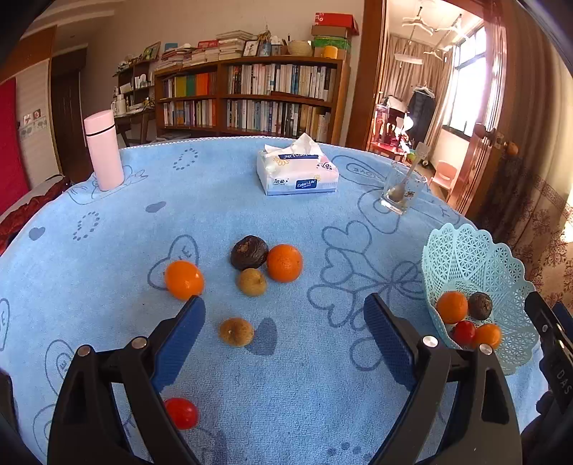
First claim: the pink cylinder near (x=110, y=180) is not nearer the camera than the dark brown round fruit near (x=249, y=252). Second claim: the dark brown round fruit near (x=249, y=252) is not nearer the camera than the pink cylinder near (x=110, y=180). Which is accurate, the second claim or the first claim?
the first claim
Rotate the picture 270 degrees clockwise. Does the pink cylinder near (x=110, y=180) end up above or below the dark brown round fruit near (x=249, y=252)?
below
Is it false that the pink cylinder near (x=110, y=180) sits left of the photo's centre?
no
